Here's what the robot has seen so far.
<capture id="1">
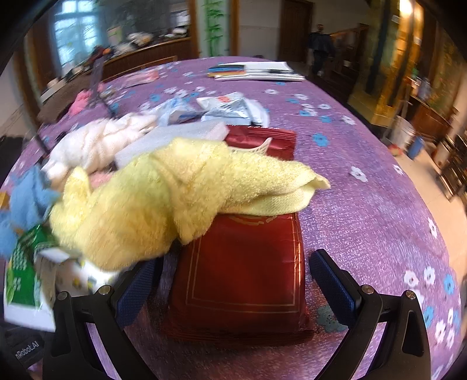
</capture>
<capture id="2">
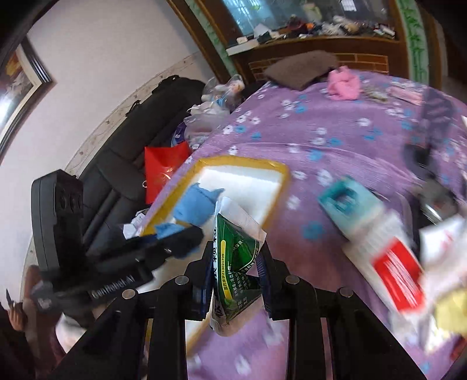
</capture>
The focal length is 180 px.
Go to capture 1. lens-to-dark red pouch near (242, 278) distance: 6.7 centimeters
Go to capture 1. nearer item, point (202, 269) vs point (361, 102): point (202, 269)
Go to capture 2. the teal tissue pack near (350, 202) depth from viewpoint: 16.6 centimeters
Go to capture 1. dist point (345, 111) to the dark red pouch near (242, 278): 24.6 centimeters
